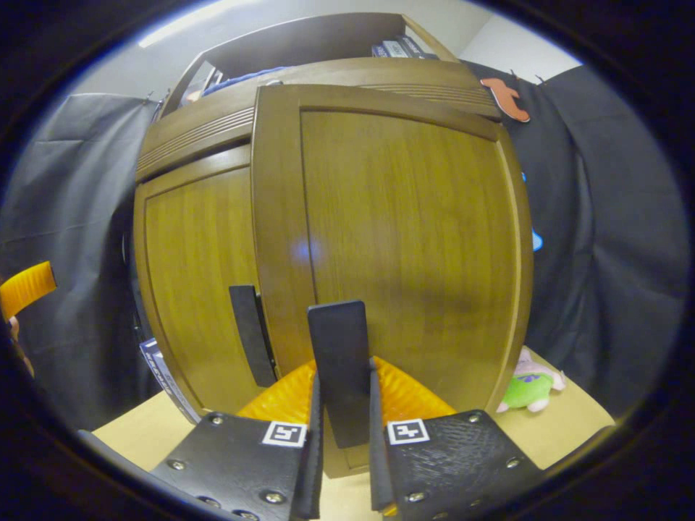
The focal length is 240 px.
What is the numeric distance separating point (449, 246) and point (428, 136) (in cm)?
10.9

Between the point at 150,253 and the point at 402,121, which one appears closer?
the point at 402,121

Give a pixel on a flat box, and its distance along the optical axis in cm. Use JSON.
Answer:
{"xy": [162, 371], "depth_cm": 29.3}

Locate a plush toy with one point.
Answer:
(529, 387)

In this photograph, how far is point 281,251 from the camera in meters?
0.14

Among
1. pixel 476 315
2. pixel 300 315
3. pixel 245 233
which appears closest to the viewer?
pixel 300 315

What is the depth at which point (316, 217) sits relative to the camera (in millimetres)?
145

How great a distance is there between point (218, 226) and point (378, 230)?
20.0 cm

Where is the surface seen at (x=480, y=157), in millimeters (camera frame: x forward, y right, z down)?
(179, 130, -115)

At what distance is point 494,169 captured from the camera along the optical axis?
0.607ft

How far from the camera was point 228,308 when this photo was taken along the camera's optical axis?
0.26 m

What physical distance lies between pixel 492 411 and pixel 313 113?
486 mm

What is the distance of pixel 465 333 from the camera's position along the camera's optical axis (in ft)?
0.64

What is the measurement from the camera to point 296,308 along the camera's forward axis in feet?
0.48

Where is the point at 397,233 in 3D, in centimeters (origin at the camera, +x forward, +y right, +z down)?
(16.2, 3.5, -2.2)

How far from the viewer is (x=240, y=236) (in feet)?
0.81

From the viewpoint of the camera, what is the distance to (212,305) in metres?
0.26
